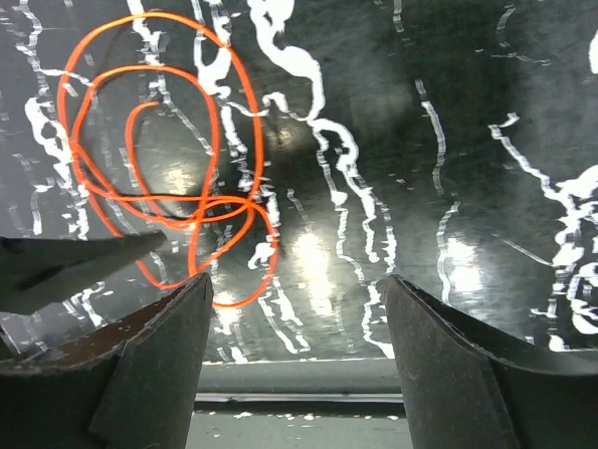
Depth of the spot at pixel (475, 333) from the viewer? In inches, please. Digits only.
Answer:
3.5
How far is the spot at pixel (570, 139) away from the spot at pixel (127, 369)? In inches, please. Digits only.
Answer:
7.4
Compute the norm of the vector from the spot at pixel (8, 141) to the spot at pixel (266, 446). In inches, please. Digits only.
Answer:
11.1
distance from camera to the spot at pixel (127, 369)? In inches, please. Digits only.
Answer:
3.0
